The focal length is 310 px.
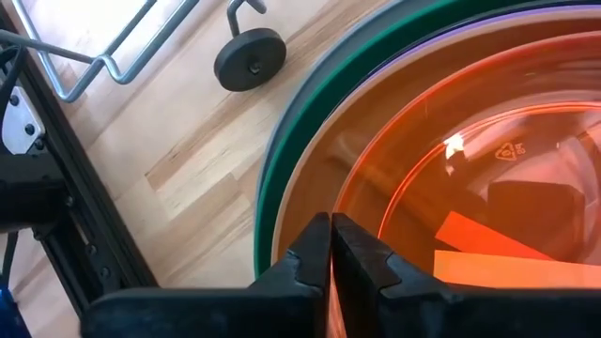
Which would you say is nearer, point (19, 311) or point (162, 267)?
point (162, 267)

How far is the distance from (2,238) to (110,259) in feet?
0.58

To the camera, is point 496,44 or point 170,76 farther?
point 170,76

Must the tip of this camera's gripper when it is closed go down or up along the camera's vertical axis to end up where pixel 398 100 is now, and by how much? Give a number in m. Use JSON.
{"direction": "up", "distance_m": 0.045}

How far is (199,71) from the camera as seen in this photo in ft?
0.71

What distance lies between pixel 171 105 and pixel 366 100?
171 millimetres

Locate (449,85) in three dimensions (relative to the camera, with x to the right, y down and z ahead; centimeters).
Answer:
(5.2, -3.1, 10.8)

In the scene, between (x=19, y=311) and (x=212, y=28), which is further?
(x=19, y=311)

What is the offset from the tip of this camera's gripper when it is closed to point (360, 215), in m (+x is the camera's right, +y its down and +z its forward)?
(0.013, -0.001, 0.014)

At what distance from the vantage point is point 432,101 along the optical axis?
11.1 cm

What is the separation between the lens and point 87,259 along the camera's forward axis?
250 mm

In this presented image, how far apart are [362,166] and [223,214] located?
0.13 meters

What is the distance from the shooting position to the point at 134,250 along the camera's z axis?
248 mm

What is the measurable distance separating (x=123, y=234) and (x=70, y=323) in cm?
12.2

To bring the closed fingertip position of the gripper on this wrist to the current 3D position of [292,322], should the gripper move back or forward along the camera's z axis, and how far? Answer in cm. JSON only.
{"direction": "back", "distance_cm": 7.4}

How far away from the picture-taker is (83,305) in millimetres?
251

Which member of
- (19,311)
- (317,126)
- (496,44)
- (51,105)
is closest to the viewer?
(496,44)

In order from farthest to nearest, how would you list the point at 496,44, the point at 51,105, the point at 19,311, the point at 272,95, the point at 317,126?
the point at 19,311, the point at 51,105, the point at 272,95, the point at 317,126, the point at 496,44

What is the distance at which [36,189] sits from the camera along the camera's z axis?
223mm

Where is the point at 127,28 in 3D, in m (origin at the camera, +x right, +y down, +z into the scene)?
(-0.133, -0.108, 0.227)

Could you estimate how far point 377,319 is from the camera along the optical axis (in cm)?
6.1

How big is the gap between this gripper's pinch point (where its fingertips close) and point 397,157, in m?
0.04

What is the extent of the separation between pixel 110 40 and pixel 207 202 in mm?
155

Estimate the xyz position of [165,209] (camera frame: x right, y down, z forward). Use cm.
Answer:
(-10.8, 3.0, 23.8)

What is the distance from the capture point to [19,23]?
10.85 inches

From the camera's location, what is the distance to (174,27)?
12.5cm

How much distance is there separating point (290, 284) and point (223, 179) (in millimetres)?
169
